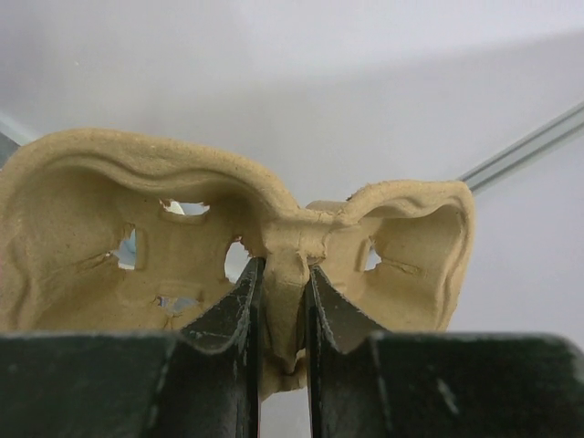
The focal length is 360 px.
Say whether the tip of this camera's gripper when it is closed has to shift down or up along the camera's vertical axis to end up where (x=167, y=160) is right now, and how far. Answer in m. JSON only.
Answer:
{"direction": "up", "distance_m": 0.039}

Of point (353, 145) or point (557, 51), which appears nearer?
point (557, 51)

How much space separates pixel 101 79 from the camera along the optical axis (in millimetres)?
585

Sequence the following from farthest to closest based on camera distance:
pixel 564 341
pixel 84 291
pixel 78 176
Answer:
pixel 84 291
pixel 78 176
pixel 564 341

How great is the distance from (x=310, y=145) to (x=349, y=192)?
0.384 feet

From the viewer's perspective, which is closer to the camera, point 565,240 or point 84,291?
point 84,291

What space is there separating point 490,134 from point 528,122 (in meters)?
0.05

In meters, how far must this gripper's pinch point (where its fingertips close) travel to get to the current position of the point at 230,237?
0.03

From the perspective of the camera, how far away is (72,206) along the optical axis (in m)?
0.13

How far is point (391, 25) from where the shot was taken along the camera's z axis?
0.48 meters

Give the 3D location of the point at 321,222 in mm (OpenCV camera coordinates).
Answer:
(11, 1, 122)

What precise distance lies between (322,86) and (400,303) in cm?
43.5

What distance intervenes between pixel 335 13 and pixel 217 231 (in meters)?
0.44

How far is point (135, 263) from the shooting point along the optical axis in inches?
6.06

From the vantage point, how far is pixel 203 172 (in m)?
0.11

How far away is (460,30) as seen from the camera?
1.532 ft

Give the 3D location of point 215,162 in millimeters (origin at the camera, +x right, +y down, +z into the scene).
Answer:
(-23, -17, 109)

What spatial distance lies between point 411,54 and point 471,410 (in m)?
0.55

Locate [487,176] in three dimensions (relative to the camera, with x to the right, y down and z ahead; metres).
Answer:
(0.306, -0.067, 0.549)

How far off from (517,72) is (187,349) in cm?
59.4

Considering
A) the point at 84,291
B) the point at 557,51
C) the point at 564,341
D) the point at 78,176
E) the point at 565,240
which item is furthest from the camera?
the point at 565,240

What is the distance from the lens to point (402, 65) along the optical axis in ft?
1.66

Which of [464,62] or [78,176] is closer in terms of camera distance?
[78,176]

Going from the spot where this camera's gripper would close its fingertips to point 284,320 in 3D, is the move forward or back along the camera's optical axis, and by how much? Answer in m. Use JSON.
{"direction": "back", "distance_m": 0.028}

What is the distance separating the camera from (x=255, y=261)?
0.448ft

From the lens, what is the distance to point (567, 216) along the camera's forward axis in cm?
49.7

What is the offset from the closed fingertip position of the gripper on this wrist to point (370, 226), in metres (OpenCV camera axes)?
(0.043, -0.017, 0.032)
